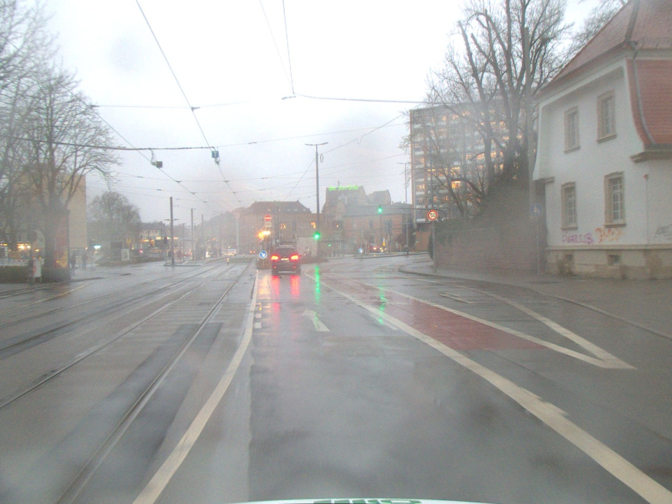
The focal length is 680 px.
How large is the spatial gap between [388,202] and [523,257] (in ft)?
35.9

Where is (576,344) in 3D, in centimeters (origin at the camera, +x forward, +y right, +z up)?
(1093, 387, -142)

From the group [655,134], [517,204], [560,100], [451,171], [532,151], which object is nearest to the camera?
[655,134]

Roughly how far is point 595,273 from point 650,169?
532 cm

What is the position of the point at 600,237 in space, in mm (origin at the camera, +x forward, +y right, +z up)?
(27539, 10727, 561)

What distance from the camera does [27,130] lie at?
99.5 ft

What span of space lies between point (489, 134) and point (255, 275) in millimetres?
21603

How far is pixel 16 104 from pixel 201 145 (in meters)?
8.44

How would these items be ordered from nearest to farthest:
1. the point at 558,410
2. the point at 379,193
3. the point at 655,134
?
the point at 558,410
the point at 655,134
the point at 379,193

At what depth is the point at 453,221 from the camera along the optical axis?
50698 mm

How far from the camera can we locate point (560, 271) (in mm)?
30710

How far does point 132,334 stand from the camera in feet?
41.1

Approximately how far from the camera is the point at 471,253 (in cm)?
4106

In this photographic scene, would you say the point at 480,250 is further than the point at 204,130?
Yes

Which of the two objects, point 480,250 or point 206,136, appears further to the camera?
point 480,250

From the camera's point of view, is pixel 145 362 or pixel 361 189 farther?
pixel 361 189

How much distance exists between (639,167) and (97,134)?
30.7m

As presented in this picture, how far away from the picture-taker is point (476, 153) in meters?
44.7

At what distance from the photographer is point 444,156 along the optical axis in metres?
40.8

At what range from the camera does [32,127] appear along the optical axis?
30111 millimetres

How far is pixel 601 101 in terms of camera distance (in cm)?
2715

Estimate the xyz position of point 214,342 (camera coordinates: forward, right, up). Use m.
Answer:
(11.32, -2.03, -1.43)

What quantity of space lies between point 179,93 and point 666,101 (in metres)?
20.0
